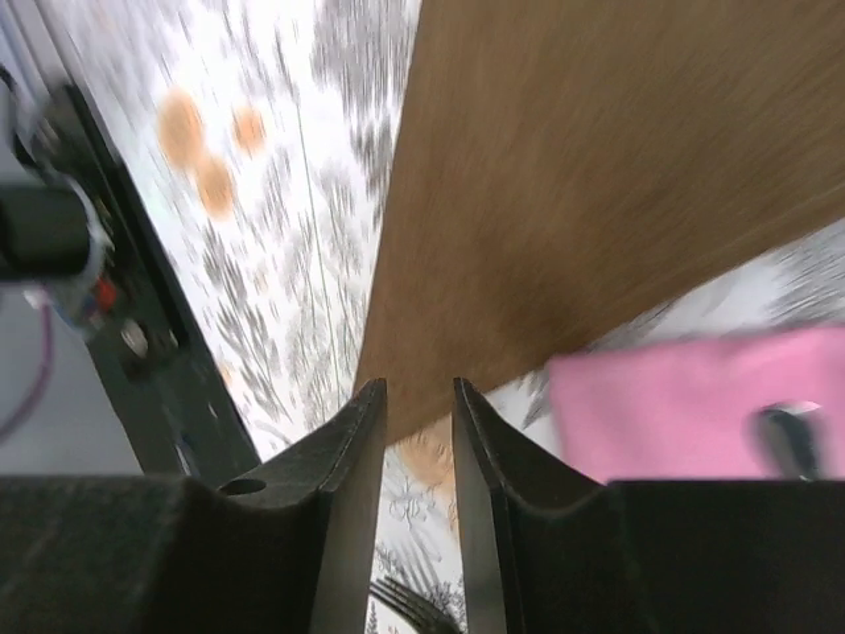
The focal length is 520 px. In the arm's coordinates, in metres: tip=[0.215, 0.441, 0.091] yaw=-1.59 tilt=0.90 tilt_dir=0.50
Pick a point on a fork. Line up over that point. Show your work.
Fork: pixel (415, 608)
Spot straight below the gripper: (504, 355)
Offset right in the image ≈ -0.047 m
Offset up in the image ≈ -0.132 m
Image right, in the arm's axes = (cos(yaw), sin(yaw)) = (cos(-1.59), sin(-1.59)) = (-0.019, -1.000)
Image up, in the arm's axes = (-sin(yaw), cos(yaw)) = (1.000, -0.019)
Move = offset right · image right + offset up · image up = -0.047 · (-0.019, -1.000) + (-0.132) · (1.000, -0.019) = (-0.131, 0.050) m
New position = tip + move = (0.215, 0.441) + (-0.131, 0.050) = (0.084, 0.491) m
Distance to move = √((-0.131)² + 0.050²) = 0.140 m
Lined up to begin with (within 0.02 m)? 0.140 ≥ 0.02, so no
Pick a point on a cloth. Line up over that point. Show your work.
Cloth: pixel (664, 410)
Spot straight below the gripper: (504, 355)
Offset right in the image ≈ 0.059 m
Offset up in the image ≈ -0.011 m
Image right, in the arm's axes = (cos(yaw), sin(yaw)) = (cos(-1.59), sin(-1.59)) = (-0.019, -1.000)
Image up, in the arm's axes = (-sin(yaw), cos(yaw)) = (1.000, -0.019)
Move = offset right · image right + offset up · image up = 0.059 · (-0.019, -1.000) + (-0.011) · (1.000, -0.019) = (-0.012, -0.059) m
New position = tip + move = (0.215, 0.441) + (-0.012, -0.059) = (0.203, 0.382) m
Distance to move = √((-0.012)² + (-0.059)²) = 0.060 m
Lined up to begin with (within 0.02 m)? 0.060 ≥ 0.02, so no
